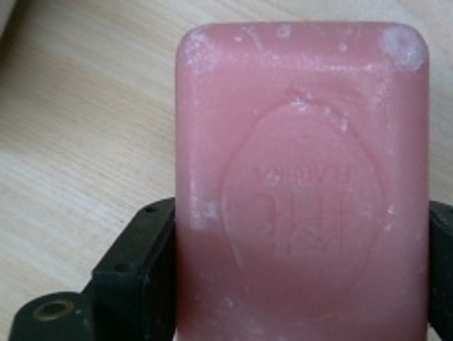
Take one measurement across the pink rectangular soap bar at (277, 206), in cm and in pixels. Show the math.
Actual size ≈ 4.8 cm
Endpoints: (178, 206), (426, 206)
Size in the image = 426 - 178 = 248 px
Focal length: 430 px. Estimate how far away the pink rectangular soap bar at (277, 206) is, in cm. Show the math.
Depth = focal length · actual size / size in the image = 430 · 4.8 / 248 = 8.3 cm
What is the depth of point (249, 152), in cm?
8.1
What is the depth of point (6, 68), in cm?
17.0
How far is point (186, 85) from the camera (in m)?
0.082
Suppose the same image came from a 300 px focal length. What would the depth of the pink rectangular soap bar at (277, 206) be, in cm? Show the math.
Depth = focal length · actual size / size in the image = 300 · 4.8 / 248 = 5.8 cm
